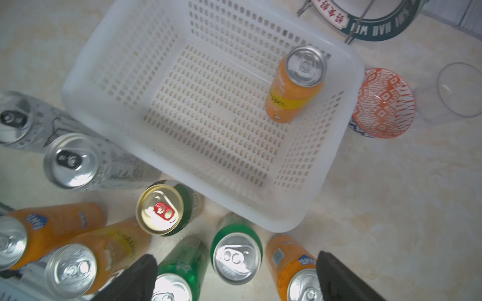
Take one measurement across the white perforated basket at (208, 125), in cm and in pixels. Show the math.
Actual size ≈ 35.3 cm
Edge pixels: (99, 25), (336, 152)
Apparent size = sqrt((336 - 99)^2 + (152 - 25)^2) = 269 px
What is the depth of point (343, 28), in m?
0.31
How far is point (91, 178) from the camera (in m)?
0.17
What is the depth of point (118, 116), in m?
0.27
